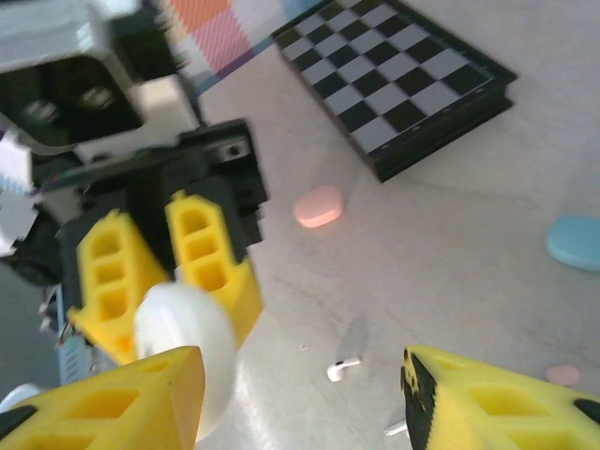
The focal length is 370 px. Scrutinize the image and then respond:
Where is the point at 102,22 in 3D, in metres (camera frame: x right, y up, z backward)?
(-0.060, 0.063, -0.113)

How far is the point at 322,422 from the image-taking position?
1.095 ft

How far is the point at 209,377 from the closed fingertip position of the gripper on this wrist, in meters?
0.027

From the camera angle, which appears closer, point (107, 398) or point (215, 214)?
point (107, 398)

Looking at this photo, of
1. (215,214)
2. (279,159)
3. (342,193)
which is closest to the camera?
(215,214)

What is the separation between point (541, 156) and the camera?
0.383 meters

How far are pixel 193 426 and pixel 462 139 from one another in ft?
1.419

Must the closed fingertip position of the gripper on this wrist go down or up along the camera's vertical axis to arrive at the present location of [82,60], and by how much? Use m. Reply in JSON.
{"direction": "up", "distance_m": 0.083}

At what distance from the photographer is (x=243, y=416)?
0.363m

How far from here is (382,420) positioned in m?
0.317

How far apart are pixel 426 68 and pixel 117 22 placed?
417 mm

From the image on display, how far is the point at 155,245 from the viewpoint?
0.177 metres

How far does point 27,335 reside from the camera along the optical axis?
54.3 centimetres

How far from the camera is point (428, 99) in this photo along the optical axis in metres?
0.422

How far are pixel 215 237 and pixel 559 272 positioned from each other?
1.063 ft

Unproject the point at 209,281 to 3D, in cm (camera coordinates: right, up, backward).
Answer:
(-3.2, -2.1, -13.7)

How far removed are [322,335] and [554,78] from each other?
1.302ft

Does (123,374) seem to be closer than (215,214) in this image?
Yes

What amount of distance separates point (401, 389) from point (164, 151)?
0.928ft

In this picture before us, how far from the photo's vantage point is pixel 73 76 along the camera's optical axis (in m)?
0.108

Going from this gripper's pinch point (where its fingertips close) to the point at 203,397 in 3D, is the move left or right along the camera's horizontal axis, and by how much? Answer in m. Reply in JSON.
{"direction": "left", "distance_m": 0.025}

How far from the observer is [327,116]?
530mm

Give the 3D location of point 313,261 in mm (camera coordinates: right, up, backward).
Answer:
(20, -40, -421)

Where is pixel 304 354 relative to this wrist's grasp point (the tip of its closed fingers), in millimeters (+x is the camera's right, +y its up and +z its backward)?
(7, -95, -278)

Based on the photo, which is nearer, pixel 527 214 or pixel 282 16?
pixel 527 214

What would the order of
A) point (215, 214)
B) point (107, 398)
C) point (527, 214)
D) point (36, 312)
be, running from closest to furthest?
point (107, 398), point (215, 214), point (527, 214), point (36, 312)

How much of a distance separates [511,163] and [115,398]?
1.404 ft
